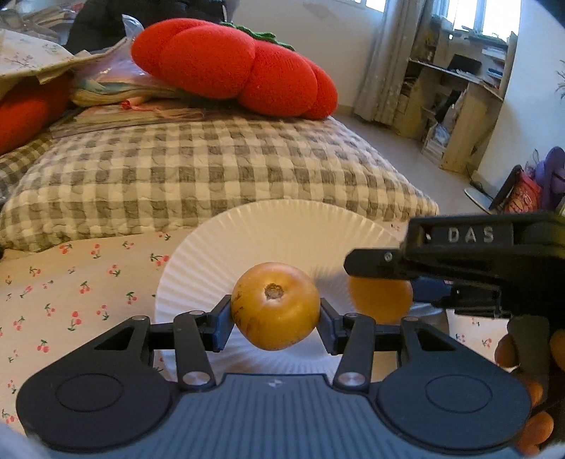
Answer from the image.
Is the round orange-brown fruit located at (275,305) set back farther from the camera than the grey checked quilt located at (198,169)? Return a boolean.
false

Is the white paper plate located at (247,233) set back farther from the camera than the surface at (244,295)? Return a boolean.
true

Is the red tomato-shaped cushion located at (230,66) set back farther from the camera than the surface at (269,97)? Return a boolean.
false

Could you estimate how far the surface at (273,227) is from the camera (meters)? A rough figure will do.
0.23 m

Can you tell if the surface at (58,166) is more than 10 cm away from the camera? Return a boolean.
true

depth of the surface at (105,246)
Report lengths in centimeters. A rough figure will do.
23 cm

